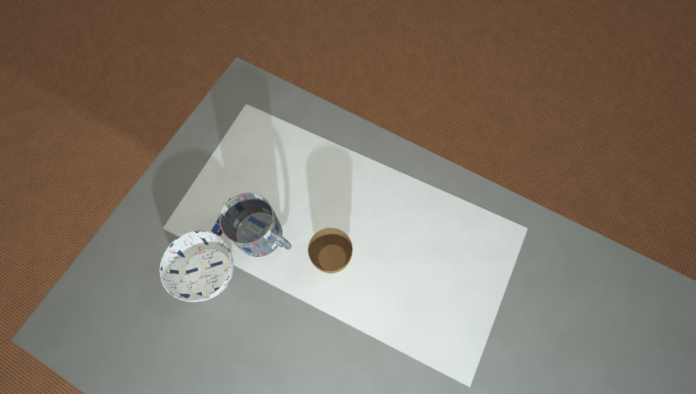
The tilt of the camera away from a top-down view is 20 degrees.
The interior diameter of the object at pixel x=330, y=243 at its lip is 82 mm.
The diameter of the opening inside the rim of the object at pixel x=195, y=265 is 129 mm.
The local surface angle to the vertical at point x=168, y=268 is 11 degrees.
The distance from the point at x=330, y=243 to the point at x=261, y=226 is 149 mm.
